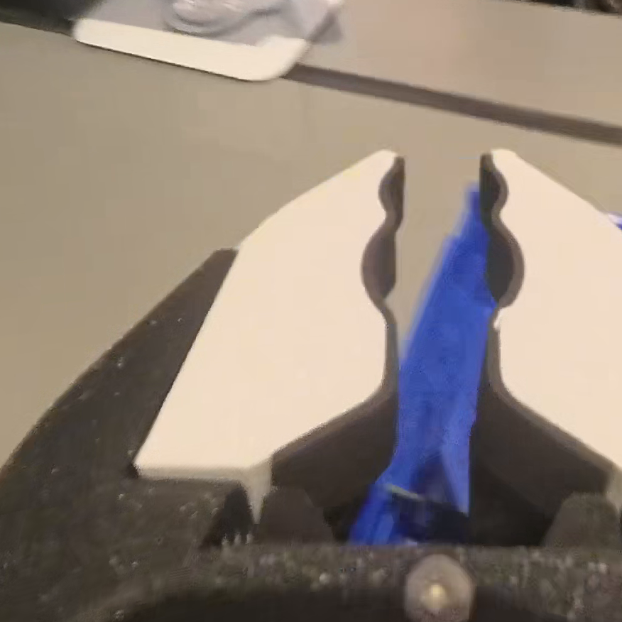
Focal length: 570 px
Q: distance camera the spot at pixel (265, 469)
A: 7.0 cm
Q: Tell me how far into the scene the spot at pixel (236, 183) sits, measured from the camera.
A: 44.8 cm
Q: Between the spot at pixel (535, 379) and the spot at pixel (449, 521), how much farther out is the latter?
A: 17.0 cm
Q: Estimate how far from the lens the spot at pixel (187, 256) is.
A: 42.3 cm
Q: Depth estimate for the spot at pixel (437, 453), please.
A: 30.1 cm
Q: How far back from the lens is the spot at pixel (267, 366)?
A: 8.0 cm
